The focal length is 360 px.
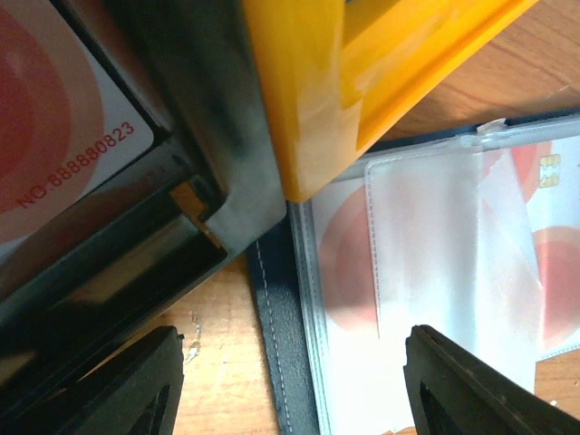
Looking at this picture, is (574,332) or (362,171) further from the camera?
(574,332)

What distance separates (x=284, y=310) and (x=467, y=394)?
61mm

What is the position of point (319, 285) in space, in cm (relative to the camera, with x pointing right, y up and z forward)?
(1.1, -2.2, 11.8)

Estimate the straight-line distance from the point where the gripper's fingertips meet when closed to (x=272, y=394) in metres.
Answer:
0.035

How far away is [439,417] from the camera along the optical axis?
3.15 inches

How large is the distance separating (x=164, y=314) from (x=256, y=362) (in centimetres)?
3.5

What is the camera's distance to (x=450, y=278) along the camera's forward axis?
13.8 cm

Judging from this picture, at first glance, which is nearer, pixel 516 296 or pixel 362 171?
pixel 362 171

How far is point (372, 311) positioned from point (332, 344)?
0.019 metres

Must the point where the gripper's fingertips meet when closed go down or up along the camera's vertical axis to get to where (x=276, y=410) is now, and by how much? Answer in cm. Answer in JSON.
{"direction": "down", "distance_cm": 3.1}

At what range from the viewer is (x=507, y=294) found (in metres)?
0.152

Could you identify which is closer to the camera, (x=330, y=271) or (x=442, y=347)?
(x=442, y=347)

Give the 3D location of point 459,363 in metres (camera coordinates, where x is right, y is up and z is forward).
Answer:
(0.034, -0.029, 0.070)

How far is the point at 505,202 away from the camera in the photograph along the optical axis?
141mm

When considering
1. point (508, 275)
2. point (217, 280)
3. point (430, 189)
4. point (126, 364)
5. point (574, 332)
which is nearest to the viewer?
point (126, 364)

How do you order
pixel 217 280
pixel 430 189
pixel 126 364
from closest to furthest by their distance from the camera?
pixel 126 364 < pixel 217 280 < pixel 430 189

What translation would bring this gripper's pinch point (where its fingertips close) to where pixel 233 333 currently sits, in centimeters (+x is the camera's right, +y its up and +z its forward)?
(-1.8, -0.1, 1.6)

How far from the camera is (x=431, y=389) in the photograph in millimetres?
81

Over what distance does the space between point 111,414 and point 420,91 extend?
89mm

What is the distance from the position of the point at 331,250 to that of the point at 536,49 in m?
0.110

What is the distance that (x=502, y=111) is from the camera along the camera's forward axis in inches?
5.20

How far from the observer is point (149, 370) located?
79mm

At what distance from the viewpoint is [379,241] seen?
0.405 feet

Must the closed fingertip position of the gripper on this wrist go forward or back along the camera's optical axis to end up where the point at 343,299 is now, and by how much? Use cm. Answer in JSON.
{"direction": "forward", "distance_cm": 2.8}

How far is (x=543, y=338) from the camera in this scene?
0.166 metres

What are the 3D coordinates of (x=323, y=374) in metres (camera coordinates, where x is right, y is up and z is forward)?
(0.013, -0.055, 0.125)

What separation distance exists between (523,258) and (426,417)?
0.327ft
